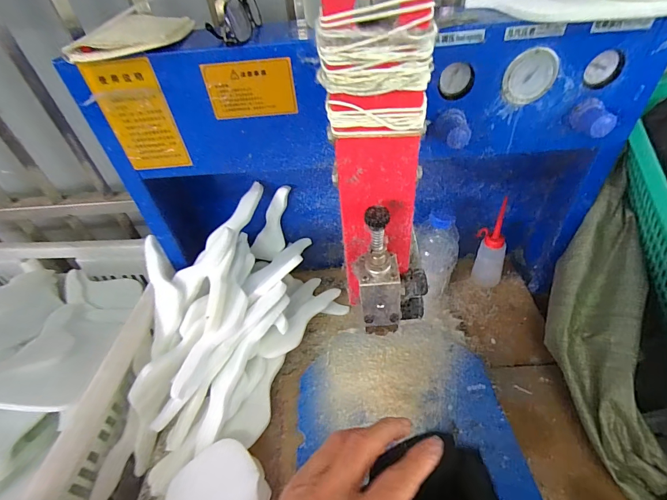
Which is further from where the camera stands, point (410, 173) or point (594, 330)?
point (594, 330)

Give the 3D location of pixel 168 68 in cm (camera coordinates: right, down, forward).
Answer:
(-18.2, -20.1, 37.7)

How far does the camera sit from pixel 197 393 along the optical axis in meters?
0.483

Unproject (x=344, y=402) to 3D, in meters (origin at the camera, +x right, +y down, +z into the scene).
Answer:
(0.017, 0.234, 0.517)

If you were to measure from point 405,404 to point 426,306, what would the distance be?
0.188m

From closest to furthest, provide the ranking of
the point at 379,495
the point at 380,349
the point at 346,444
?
the point at 379,495 → the point at 346,444 → the point at 380,349

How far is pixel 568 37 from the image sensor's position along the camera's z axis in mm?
354

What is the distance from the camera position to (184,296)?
0.543 m

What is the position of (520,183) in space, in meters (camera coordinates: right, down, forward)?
(0.335, -0.119, 0.600)

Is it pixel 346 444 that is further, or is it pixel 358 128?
pixel 346 444

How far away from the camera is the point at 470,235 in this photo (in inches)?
26.29

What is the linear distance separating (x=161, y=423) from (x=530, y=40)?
0.646m

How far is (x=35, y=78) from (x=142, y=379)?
46.5 centimetres

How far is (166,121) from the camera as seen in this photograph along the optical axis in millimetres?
414

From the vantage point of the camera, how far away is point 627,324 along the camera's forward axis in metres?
0.421

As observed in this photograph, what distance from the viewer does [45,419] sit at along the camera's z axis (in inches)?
18.72

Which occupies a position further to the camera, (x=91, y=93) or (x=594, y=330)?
(x=594, y=330)

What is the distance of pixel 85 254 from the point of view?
0.696m

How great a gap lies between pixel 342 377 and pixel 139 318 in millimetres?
332

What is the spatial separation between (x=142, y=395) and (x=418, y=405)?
400 mm

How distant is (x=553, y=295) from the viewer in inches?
19.87

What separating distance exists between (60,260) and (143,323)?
343 mm

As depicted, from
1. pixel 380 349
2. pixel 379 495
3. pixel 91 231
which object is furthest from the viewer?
pixel 91 231
